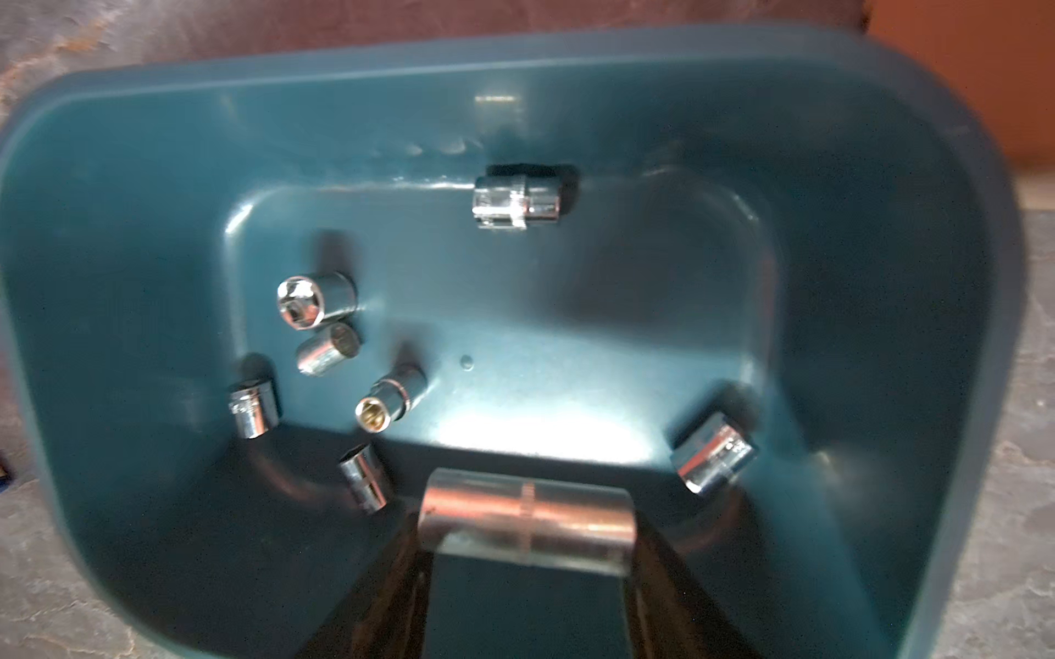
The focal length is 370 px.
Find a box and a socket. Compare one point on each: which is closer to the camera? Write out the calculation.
Box: at (114, 199), depth ≈ 12.0 cm
Socket: at (525, 517), depth ≈ 8.2 cm
Depths: 8.2 < 12.0
Closer: socket
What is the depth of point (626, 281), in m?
0.133
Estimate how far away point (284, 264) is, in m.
0.157
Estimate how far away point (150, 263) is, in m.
0.137
